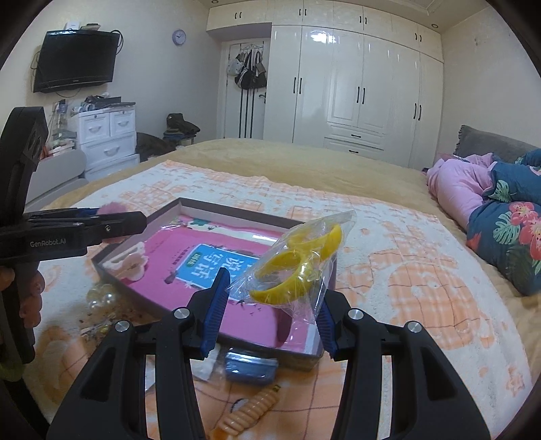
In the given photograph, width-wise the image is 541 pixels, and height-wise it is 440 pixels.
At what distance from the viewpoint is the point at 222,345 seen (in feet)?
0.536

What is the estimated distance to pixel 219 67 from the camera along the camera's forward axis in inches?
105.68

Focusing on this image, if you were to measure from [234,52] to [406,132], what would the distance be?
2885 millimetres

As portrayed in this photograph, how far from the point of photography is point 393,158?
2.246 metres

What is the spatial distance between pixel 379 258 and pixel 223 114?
3489mm

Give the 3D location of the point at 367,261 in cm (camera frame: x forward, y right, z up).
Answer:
(31.0, 16.2, -6.4)

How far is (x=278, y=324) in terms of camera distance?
0.211 metres

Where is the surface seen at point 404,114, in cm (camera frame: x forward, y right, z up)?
(194.5, 172.7, 136.8)

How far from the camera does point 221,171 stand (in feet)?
2.309

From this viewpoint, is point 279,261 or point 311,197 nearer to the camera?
point 279,261

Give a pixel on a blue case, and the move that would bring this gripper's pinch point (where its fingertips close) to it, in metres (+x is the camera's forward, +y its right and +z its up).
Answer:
[252, 369], offset (0.009, -0.014, -0.083)

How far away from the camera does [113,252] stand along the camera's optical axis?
243 mm

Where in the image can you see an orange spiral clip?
(247, 411)

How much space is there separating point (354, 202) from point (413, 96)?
100.47 inches

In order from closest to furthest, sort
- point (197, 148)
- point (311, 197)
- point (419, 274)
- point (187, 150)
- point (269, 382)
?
point (269, 382), point (419, 274), point (311, 197), point (187, 150), point (197, 148)

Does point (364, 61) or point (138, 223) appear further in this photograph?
point (364, 61)

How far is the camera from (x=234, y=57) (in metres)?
2.572

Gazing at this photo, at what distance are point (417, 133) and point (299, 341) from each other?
2.906 meters

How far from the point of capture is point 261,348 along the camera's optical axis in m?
0.152
